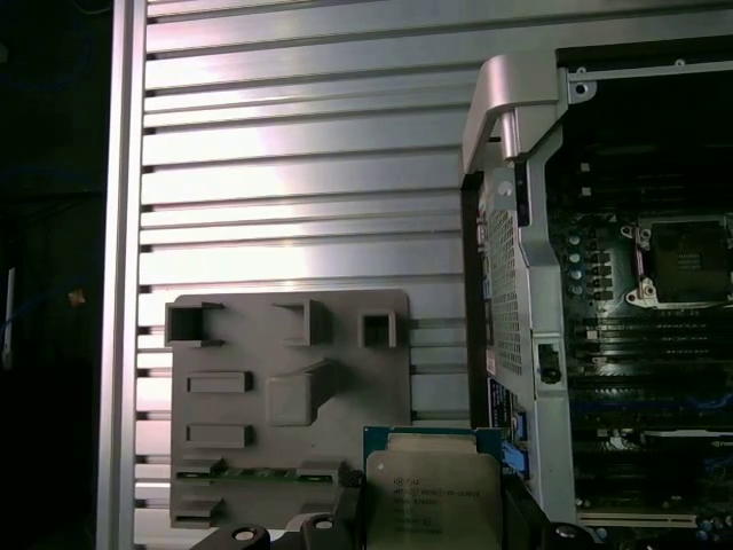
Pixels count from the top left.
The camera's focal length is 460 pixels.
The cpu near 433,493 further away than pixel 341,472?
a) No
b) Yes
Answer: a
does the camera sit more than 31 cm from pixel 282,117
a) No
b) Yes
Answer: b
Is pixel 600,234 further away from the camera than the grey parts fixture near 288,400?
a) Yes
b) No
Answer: a
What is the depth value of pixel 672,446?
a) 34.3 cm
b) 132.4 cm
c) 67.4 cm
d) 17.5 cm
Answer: a
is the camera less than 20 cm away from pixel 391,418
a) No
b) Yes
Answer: a
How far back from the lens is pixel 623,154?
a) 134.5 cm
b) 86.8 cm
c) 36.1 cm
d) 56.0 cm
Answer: c
